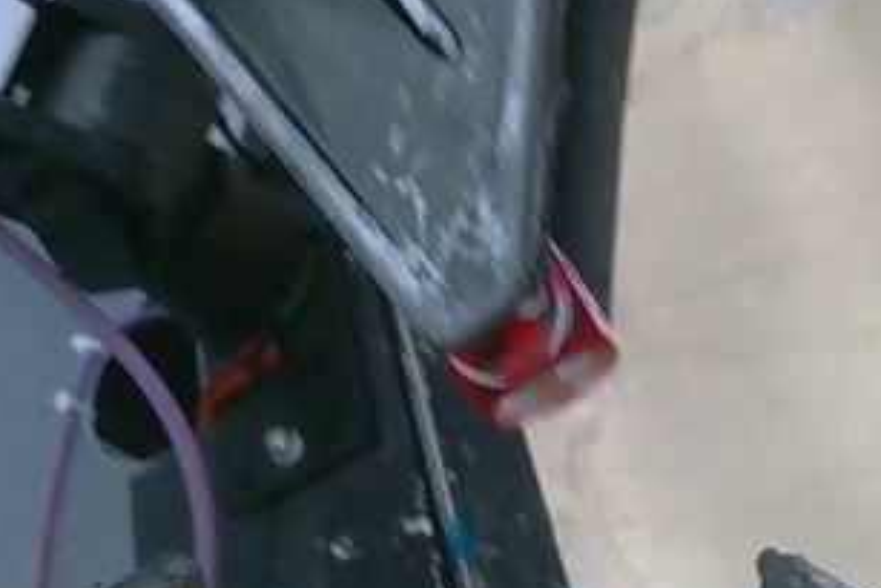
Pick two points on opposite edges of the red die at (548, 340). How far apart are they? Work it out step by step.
Physical span ≈ 1.9 cm
Edges: (481, 409), (592, 297)
Span in the image = sqrt((592 - 481)^2 + (409 - 297)^2) = 158 px
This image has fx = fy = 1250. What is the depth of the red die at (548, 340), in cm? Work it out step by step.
Depth = focal length * physical span / span in the image = 1250 * 1.9 / 158 = 15.0 cm
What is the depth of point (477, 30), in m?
0.147
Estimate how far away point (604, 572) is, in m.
0.384
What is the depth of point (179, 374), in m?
0.526
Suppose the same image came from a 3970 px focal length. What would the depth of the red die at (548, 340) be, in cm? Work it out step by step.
Depth = focal length * physical span / span in the image = 3970 * 1.9 / 158 = 47.7 cm
